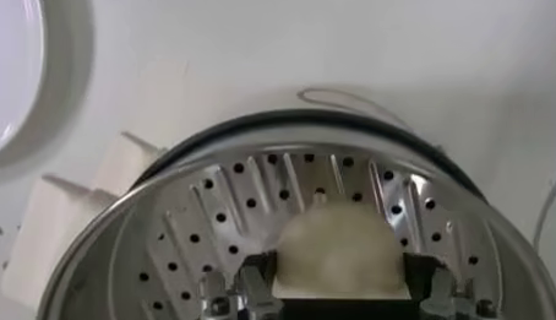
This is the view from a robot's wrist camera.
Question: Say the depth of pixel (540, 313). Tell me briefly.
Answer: Approximately 20.1cm.

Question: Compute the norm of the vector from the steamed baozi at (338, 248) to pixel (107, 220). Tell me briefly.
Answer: Roughly 12.1cm.

